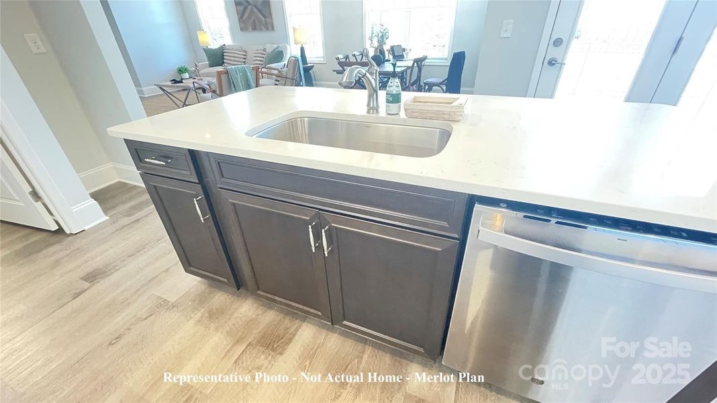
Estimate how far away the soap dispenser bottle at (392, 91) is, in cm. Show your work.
Endpoints: (393, 60), (393, 115)
Physical size: about 24.5 cm
Size in the image = 115 - 60 = 55 px
Focal length: about 290 px
Depth = focal length * physical size / size in the image = 290 * 24.5 / 55 = 129.2 cm
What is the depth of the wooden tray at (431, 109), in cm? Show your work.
Endpoints: (403, 104), (465, 109)
Physical size: about 25.6 cm
Size in the image = sqrt((465 - 403)^2 + (109 - 104)^2) = 62 px
Depth = focal length * physical size / size in the image = 290 * 25.6 / 62 = 119.7 cm
